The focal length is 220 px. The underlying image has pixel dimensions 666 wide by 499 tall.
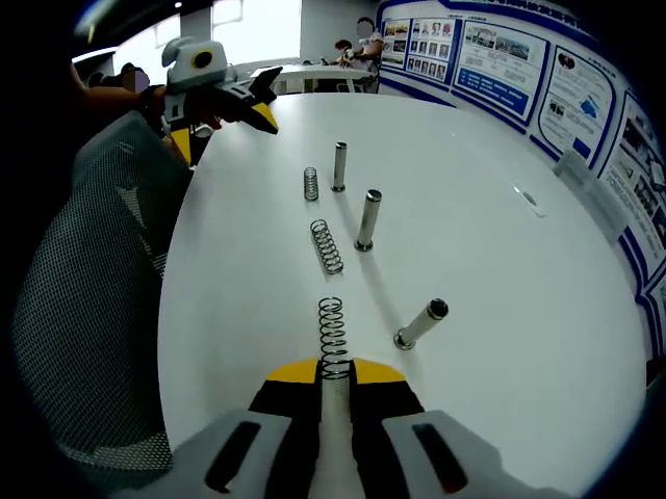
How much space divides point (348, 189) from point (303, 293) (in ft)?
0.468

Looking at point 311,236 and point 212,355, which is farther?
point 311,236

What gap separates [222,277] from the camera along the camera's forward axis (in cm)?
17.2

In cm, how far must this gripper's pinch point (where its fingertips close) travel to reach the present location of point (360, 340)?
2.6

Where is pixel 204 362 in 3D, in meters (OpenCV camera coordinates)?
(-0.098, 0.078, 0.126)

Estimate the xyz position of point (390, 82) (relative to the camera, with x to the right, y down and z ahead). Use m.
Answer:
(0.951, -3.099, 2.911)

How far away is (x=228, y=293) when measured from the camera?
163mm

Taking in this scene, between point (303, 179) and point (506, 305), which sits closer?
point (506, 305)

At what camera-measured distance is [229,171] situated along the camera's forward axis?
0.274 meters

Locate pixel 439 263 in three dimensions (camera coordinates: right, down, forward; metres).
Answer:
(0.097, 0.007, 0.193)

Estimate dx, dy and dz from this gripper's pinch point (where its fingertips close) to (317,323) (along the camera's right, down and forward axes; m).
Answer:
(-0.018, -0.013, 0.029)

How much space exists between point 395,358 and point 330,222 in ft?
0.456

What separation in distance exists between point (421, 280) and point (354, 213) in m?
0.097

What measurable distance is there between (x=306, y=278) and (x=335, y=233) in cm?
5.6

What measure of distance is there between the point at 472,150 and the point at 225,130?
0.578 meters

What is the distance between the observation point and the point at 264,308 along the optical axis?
0.158 m

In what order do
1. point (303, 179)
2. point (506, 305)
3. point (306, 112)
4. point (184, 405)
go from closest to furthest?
point (184, 405), point (506, 305), point (303, 179), point (306, 112)

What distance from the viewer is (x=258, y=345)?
0.140m

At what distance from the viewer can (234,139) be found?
0.348 m

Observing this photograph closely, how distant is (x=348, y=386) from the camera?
0.418 ft

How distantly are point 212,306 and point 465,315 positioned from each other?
0.212 meters

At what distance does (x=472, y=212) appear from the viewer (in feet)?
0.814

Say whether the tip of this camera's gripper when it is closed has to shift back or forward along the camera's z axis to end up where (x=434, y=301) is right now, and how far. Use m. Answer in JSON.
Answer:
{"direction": "back", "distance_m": 0.021}

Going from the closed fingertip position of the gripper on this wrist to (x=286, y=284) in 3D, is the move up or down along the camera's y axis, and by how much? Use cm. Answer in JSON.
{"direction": "up", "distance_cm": 3.9}

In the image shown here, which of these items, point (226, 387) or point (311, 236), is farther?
point (311, 236)

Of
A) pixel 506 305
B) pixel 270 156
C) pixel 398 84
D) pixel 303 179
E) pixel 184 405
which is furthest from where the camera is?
pixel 398 84

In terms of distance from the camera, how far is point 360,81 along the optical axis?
1813 mm
